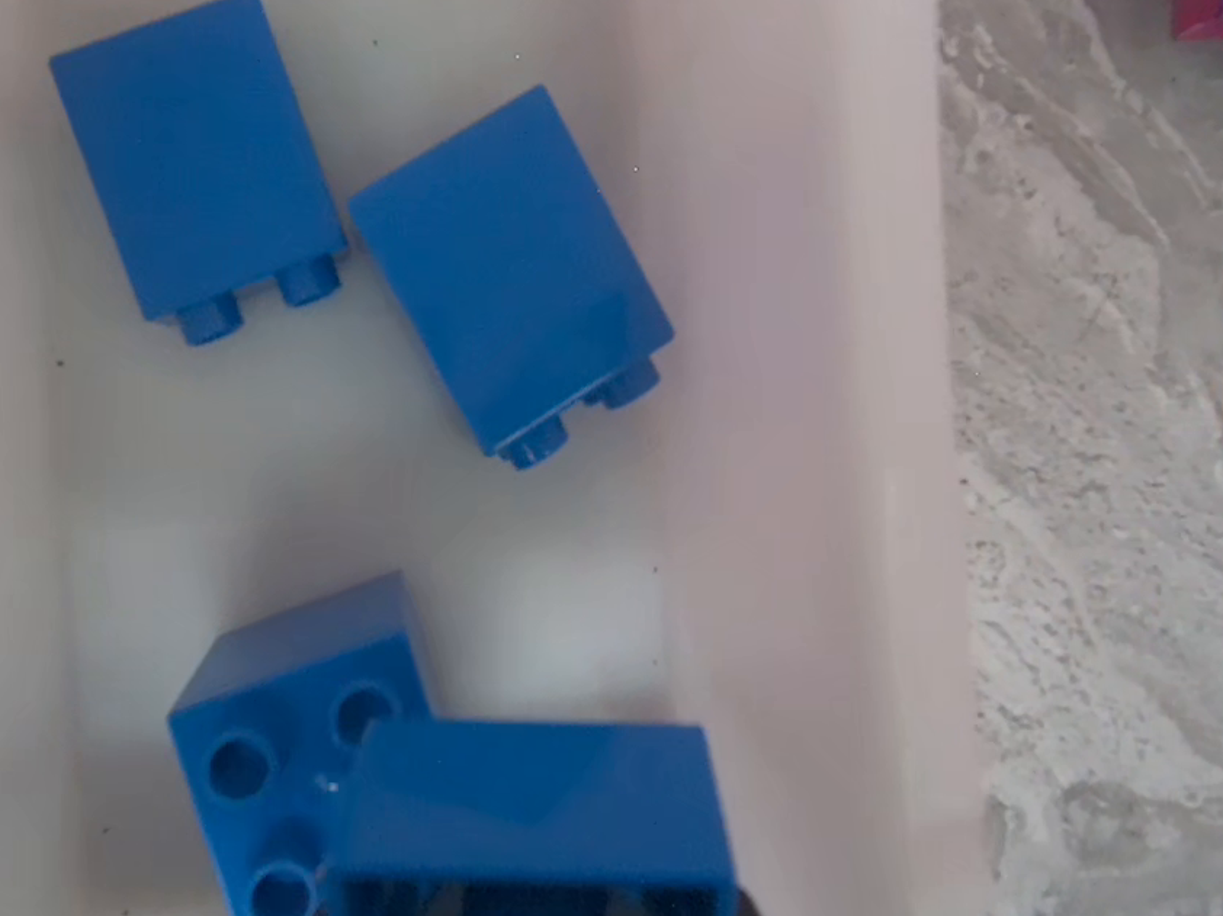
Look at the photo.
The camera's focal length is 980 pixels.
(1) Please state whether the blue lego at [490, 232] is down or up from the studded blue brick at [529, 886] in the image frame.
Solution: Up
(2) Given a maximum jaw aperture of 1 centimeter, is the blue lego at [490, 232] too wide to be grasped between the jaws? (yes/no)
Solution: Yes
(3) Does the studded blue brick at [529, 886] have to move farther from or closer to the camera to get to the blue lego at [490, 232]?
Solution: Farther
